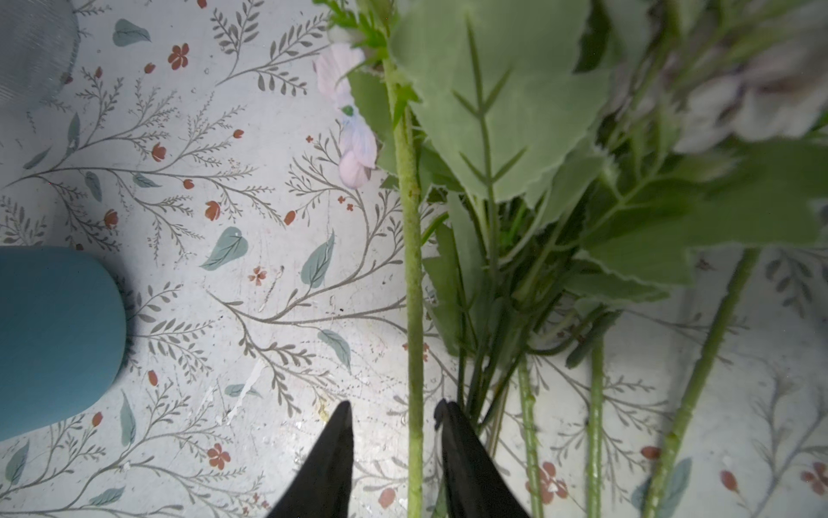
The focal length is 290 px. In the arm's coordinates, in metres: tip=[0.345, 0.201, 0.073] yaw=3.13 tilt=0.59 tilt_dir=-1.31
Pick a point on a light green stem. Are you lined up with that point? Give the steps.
Light green stem: pixel (527, 398)
Going straight down, the gripper lands at: (404, 394)
Gap right in the picture ≈ 0.055 m
Gap up in the picture ≈ -0.011 m
Picture right, in the arm's axes = (cos(yaw), sin(yaw)) = (cos(3.13), sin(3.13)) = (-1.000, 0.012)
Picture up, in the arm's axes = (-sin(yaw), cos(yaw)) = (-0.012, -1.000)
Move = gap right × picture right + gap up × picture up = 0.055 × (-1.000, 0.012) + (-0.011) × (-0.012, -1.000) = (-0.055, 0.012) m
New position = tip + move = (0.345, 0.201) + (-0.055, 0.012) = (0.290, 0.213) m
Distance to move = √((-0.055)² + 0.012²) = 0.056 m
Lined up (within 0.02 m)? 0.056 ≥ 0.02, so no
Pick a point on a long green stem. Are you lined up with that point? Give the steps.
Long green stem: pixel (740, 277)
Going straight down, the gripper lands at: (404, 394)
Gap right in the picture ≈ 0.139 m
Gap up in the picture ≈ 0.043 m
Picture right, in the arm's axes = (cos(yaw), sin(yaw)) = (cos(3.13), sin(3.13)) = (-1.000, 0.012)
Picture up, in the arm's axes = (-sin(yaw), cos(yaw)) = (-0.012, -1.000)
Move = gap right × picture right + gap up × picture up = 0.139 × (-1.000, 0.012) + 0.043 × (-0.012, -1.000) = (-0.140, -0.041) m
New position = tip + move = (0.345, 0.201) + (-0.140, -0.041) = (0.205, 0.160) m
Distance to move = √((-0.140)² + (-0.041)²) = 0.146 m
Lined up (within 0.02 m)? 0.146 ≥ 0.02, so no
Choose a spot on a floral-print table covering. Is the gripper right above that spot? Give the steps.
Floral-print table covering: pixel (170, 169)
Going straight down, the gripper lands at: (404, 394)
Gap right in the picture ≈ -0.156 m
Gap up in the picture ≈ 0.108 m
Picture right, in the arm's axes = (cos(yaw), sin(yaw)) = (cos(3.13), sin(3.13)) = (-1.000, 0.012)
Picture up, in the arm's axes = (-sin(yaw), cos(yaw)) = (-0.012, -1.000)
Move = gap right × picture right + gap up × picture up = -0.156 × (-1.000, 0.012) + 0.108 × (-0.012, -1.000) = (0.155, -0.110) m
New position = tip + move = (0.345, 0.201) + (0.155, -0.110) = (0.500, 0.091) m
Distance to move = √(0.155² + (-0.110)²) = 0.190 m
Lined up (within 0.02 m)? 0.190 ≥ 0.02, so no
